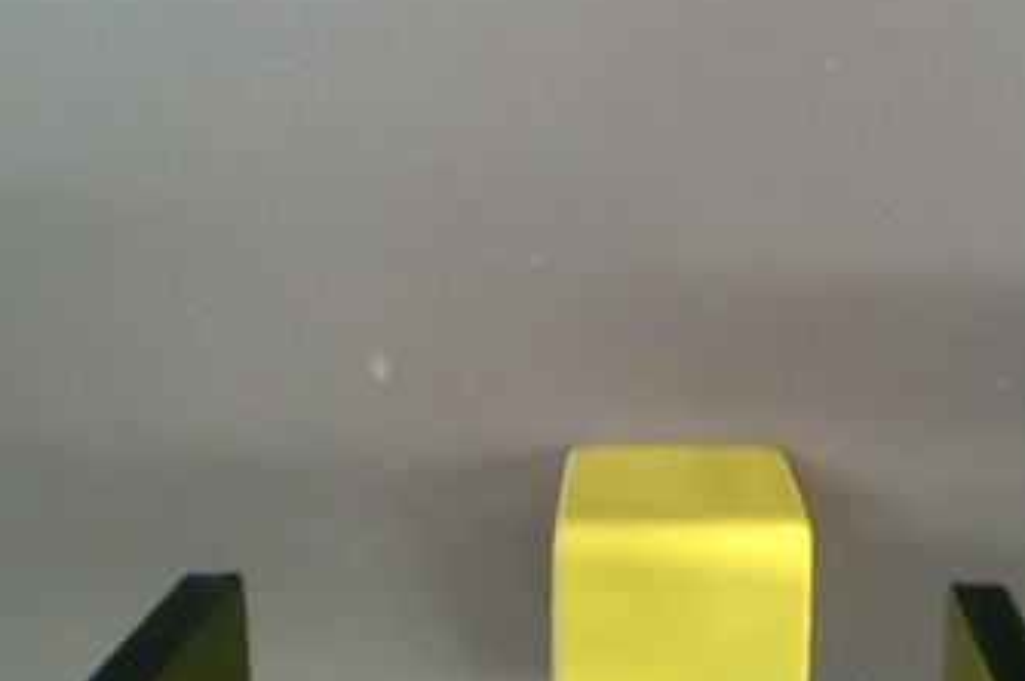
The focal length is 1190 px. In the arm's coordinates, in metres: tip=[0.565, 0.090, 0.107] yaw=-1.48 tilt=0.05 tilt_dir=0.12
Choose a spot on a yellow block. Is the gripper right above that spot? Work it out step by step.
Yellow block: at (682, 541)
Spot straight below the gripper: (635, 407)
Gap right in the image ≈ 0.011 m
Gap up in the image ≈ -0.014 m
Image right, in the arm's axes = (cos(yaw), sin(yaw)) = (cos(-1.48), sin(-1.48)) = (0.091, -0.996)
Image up, in the arm's axes = (-sin(yaw), cos(yaw)) = (0.996, 0.091)
Move = gap right × image right + gap up × image up = 0.011 × (0.091, -0.996) + (-0.014) × (0.996, 0.091) = (-0.013, -0.012) m
Goal = tip + move = (0.565, 0.090) + (-0.013, -0.012) = (0.552, 0.078) m
Distance to move = √((-0.013)² + (-0.012)²) = 0.018 m
Lined up (within 0.02 m)? 0.018 < 0.02, so yes
